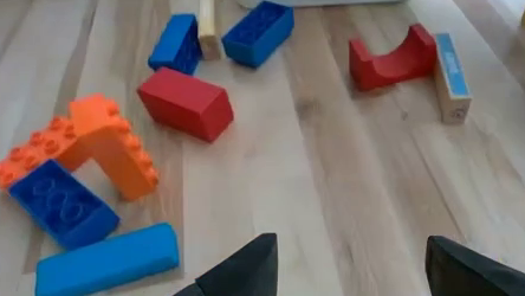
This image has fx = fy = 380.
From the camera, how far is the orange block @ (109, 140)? Somewhere near 0.215 metres.
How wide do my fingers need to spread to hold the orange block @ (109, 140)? I'd say 0.024 metres.
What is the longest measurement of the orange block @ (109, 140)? Around 0.069 metres, longest side.
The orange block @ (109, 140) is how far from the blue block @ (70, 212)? Roughly 0.055 metres.
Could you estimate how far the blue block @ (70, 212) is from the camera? 0.230 metres or so.
